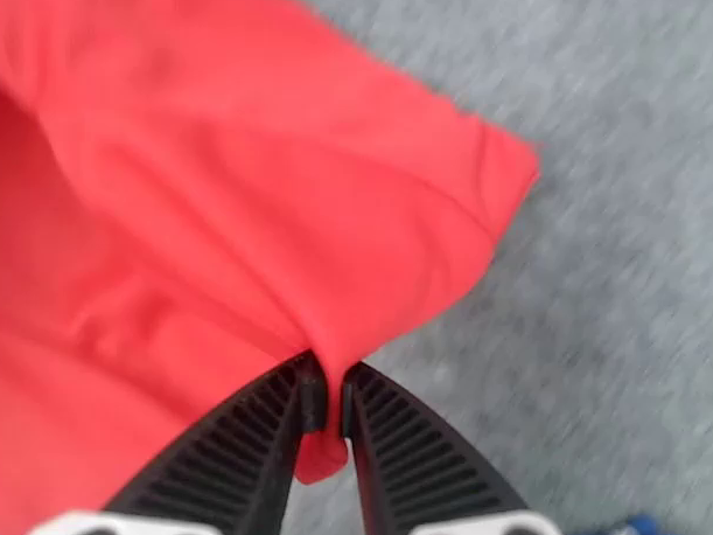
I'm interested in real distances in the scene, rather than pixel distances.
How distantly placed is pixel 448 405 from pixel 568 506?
9.0cm

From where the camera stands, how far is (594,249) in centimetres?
26.0

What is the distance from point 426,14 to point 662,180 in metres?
0.144

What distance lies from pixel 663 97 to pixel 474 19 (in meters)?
0.105

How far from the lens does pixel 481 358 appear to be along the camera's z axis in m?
0.253

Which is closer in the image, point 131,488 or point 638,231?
point 131,488

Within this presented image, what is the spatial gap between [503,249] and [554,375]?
0.070 m

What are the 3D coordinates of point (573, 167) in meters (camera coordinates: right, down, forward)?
(0.106, -0.049, 0.257)

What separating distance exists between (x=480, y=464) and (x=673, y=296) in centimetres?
23.0

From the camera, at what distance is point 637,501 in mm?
279

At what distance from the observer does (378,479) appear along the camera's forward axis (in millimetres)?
89

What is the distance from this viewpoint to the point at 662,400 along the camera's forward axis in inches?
10.83

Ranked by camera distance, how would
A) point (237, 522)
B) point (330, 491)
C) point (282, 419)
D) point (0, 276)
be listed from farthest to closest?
point (330, 491), point (0, 276), point (282, 419), point (237, 522)

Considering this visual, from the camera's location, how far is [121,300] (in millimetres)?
215

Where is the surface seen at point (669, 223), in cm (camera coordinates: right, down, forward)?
(16.0, -2.2, 26.7)

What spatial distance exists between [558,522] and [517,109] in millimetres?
211

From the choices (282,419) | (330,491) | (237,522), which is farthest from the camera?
(330,491)

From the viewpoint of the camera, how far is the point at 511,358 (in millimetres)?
256

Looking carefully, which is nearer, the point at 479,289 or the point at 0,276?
the point at 0,276

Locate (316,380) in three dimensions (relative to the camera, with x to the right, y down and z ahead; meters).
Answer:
(-0.009, 0.026, 0.120)

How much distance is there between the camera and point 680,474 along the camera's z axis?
282 mm

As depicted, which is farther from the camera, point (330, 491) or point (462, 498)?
point (330, 491)

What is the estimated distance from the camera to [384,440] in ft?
0.323
